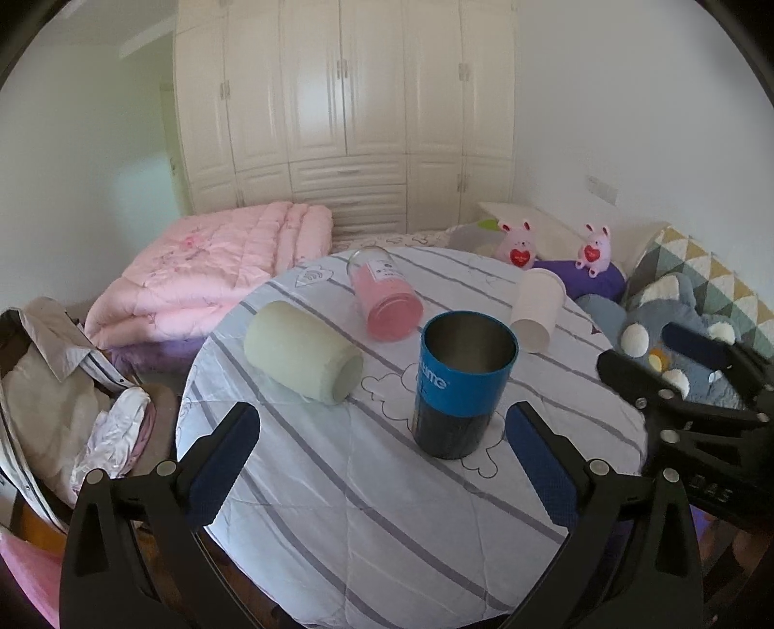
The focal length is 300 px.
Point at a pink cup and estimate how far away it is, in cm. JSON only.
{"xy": [387, 300], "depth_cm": 31.7}
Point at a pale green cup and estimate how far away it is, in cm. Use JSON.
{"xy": [303, 358], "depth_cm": 25.2}
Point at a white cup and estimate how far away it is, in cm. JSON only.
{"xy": [535, 310], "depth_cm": 30.1}
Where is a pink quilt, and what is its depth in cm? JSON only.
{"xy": [218, 271], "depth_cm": 85.7}
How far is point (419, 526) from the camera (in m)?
0.177
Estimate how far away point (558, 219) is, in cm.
142.4
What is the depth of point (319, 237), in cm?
123.0
